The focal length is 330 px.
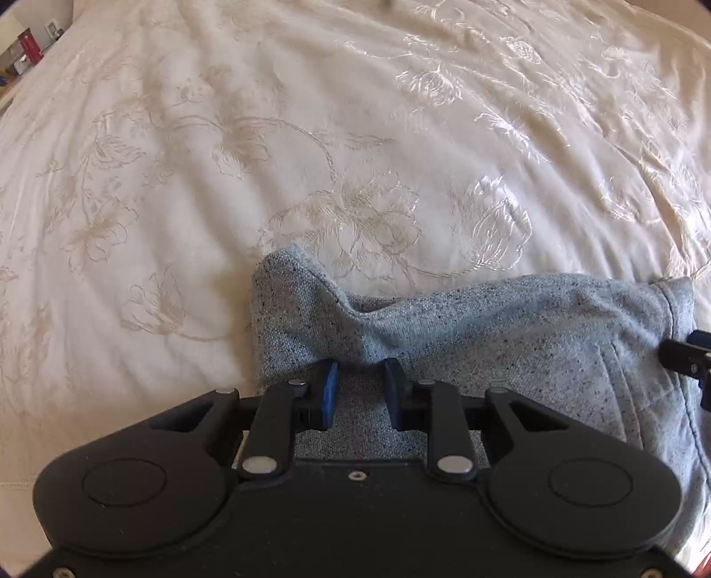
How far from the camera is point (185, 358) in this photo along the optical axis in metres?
0.166

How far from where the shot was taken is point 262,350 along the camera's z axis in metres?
0.141

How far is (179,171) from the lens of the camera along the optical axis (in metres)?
0.199

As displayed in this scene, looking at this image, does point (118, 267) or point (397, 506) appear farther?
point (118, 267)

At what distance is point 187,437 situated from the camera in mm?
64

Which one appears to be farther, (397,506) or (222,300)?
(222,300)

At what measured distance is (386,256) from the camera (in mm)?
184

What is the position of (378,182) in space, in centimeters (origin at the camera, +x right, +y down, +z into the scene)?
(1.3, -6.7, 19.6)

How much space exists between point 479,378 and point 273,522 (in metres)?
0.125

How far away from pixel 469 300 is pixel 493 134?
14.7 centimetres

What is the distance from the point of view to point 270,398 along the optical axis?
0.289 ft

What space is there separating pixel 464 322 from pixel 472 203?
86mm

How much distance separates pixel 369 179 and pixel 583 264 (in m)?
0.157

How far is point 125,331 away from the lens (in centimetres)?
16.9

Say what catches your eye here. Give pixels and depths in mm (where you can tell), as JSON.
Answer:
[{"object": "cream bedspread", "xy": [311, 134]}, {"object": "folded grey pants", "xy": [511, 329], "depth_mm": 153}]

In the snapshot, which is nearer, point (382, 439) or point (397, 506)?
point (397, 506)

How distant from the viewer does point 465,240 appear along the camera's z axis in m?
0.189

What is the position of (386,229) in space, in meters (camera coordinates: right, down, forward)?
(0.017, -0.035, 0.189)
